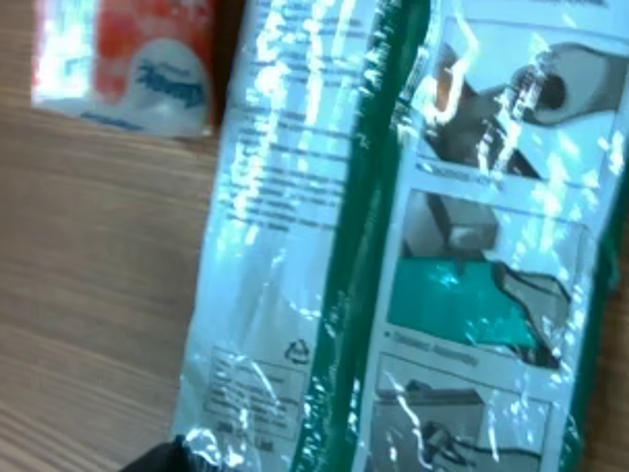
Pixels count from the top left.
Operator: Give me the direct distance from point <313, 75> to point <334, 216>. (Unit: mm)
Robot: Roughly 43 millimetres
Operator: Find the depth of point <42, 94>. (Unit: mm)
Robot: Roughly 208 millimetres
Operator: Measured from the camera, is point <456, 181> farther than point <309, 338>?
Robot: No
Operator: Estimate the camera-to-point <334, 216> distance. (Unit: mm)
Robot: Roughly 199 millimetres
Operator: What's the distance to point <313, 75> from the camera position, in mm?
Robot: Roughly 203 millimetres
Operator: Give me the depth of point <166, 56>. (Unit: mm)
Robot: Roughly 215 millimetres
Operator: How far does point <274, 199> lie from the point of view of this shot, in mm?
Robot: Roughly 211 millimetres
